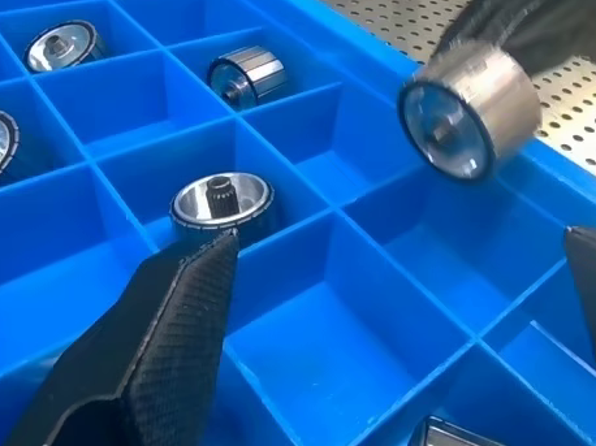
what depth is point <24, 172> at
about 176 millimeters

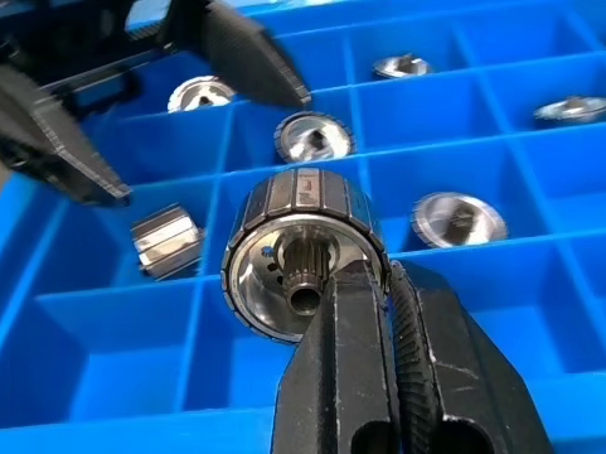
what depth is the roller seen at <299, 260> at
about 101 millimeters

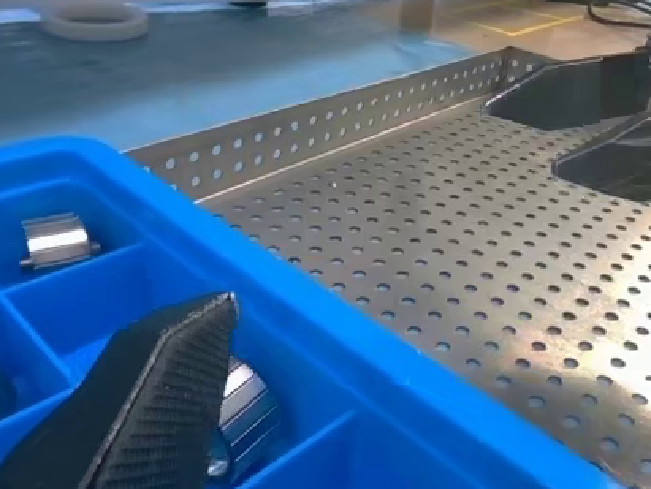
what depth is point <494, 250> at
about 327 millimeters

